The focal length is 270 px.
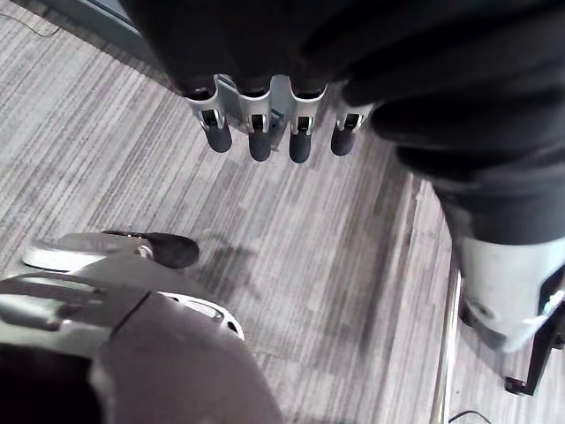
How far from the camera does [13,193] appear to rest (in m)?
0.455

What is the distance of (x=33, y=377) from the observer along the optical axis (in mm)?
91

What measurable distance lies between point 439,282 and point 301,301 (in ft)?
1.473

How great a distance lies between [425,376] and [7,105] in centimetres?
110.5

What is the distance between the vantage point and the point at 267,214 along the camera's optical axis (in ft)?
2.037

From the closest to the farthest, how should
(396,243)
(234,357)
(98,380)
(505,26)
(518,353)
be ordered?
(505,26), (98,380), (234,357), (396,243), (518,353)

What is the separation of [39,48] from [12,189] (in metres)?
0.272

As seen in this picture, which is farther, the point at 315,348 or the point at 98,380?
the point at 315,348

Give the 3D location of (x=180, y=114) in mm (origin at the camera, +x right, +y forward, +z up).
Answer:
(-236, 577, 226)

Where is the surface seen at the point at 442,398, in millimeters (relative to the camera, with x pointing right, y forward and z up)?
(319, 565, -376)

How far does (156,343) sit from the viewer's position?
11.0cm

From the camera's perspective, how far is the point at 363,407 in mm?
656

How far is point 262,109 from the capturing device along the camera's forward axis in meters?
0.136

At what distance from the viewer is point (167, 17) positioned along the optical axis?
63 mm

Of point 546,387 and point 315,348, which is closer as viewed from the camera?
point 315,348

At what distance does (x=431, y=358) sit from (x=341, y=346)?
29.8 cm

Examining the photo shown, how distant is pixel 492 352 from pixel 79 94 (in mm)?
1294

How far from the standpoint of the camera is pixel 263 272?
0.601m

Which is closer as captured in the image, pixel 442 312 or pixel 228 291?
pixel 228 291

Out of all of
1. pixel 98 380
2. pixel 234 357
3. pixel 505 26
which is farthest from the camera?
pixel 234 357

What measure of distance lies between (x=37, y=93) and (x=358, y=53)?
2.188ft

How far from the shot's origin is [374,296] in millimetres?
706

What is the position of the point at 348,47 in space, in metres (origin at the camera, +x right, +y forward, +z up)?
(0.013, 0.061, 0.039)
